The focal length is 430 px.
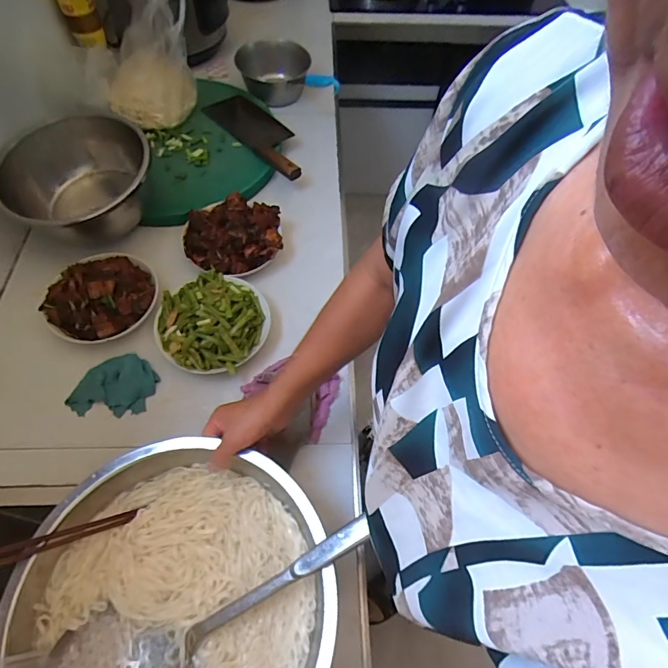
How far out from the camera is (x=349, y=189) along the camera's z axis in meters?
1.755

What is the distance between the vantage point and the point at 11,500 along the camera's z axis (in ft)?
1.872

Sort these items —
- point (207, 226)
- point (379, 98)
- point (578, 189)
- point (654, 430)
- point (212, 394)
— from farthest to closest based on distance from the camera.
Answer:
1. point (379, 98)
2. point (207, 226)
3. point (212, 394)
4. point (578, 189)
5. point (654, 430)

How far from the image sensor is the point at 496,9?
1.414m

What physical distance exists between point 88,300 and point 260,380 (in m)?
0.295

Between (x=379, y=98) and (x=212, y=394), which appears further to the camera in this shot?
(x=379, y=98)

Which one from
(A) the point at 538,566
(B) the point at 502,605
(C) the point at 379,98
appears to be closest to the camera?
(A) the point at 538,566

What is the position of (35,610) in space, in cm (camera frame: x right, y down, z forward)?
(-32.4, 30.1, 46.5)

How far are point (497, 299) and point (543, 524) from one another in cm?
11.0

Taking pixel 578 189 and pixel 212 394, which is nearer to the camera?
pixel 578 189

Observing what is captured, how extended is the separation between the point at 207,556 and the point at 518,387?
44.1cm

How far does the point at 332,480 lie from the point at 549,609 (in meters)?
0.435

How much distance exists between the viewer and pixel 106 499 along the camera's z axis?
0.526m

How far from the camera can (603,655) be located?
0.575ft

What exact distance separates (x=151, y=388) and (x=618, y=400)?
62.7cm

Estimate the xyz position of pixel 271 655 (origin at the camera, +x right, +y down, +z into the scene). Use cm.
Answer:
(-6.6, 34.1, 45.3)

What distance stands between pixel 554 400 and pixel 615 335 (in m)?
0.037

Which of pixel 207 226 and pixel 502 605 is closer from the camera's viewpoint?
pixel 502 605

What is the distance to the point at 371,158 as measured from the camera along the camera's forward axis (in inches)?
65.20

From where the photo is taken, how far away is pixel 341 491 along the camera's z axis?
2.041ft

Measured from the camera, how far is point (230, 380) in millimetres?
648

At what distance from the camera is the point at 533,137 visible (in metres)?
0.208

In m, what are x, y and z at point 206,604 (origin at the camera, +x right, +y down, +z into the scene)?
(-0.140, 0.297, 0.470)
